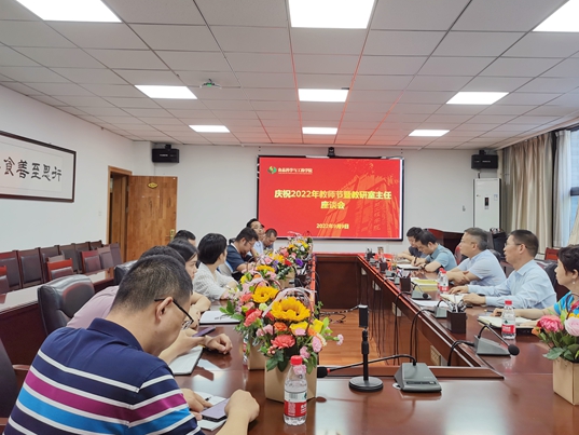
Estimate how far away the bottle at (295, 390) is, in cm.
141.0
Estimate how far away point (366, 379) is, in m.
1.651
